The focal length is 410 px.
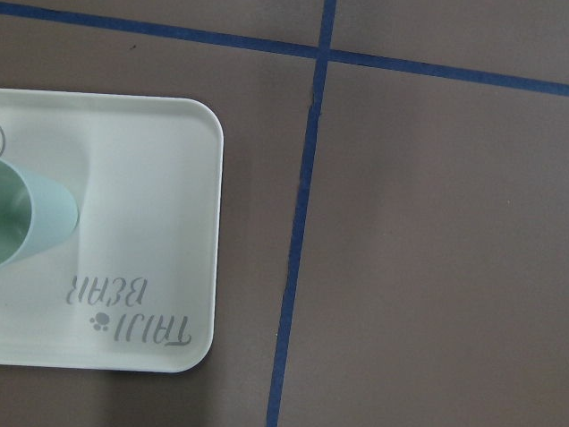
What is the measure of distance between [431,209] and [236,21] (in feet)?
0.761

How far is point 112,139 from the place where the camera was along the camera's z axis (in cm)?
34.7

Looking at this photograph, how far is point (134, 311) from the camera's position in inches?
13.67

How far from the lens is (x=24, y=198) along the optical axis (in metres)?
0.344

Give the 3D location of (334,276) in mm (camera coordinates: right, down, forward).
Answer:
(43, 54, 354)

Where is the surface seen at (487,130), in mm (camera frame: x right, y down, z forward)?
(176, -72, 358)

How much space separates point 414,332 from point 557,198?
172 millimetres

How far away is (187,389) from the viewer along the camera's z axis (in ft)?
1.148

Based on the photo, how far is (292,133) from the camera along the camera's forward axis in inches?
13.90

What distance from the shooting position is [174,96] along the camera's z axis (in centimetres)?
35.0

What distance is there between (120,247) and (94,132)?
9.8cm

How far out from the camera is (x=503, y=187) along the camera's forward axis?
358mm

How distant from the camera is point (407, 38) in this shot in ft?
1.168

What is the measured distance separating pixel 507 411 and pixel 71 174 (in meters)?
0.425

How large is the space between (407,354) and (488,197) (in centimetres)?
15.3

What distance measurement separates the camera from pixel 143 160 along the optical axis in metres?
0.347

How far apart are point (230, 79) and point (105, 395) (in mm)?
287

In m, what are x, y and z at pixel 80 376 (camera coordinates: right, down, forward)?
(-0.171, 0.136, 0.346)
